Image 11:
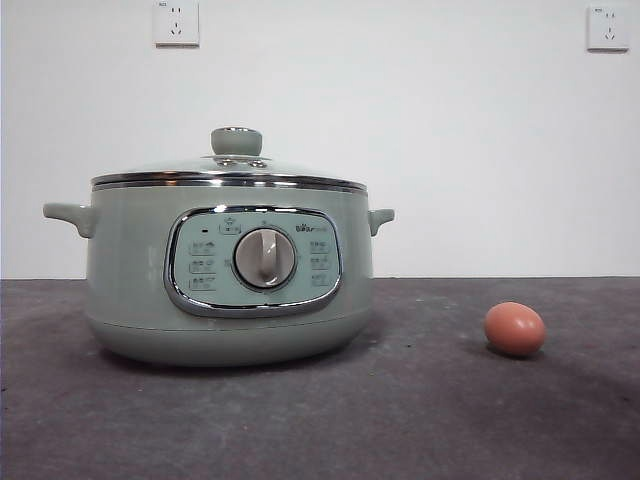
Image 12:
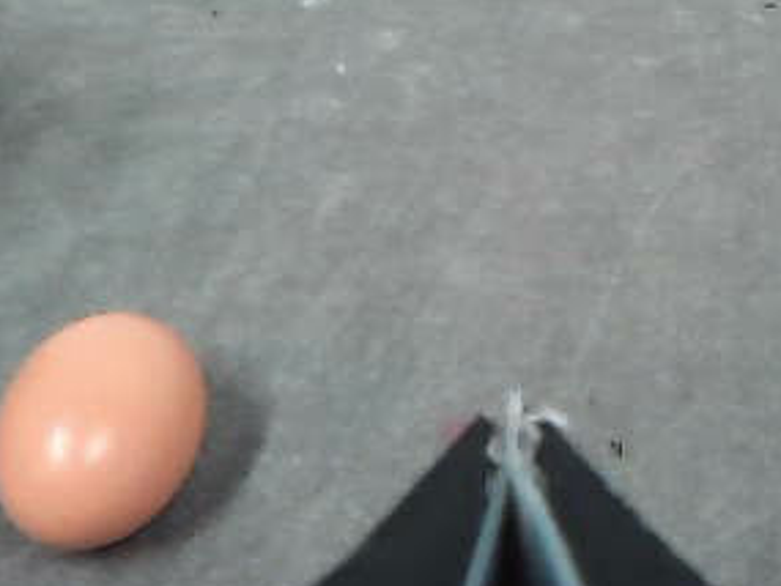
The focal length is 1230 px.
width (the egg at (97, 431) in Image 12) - 53 mm
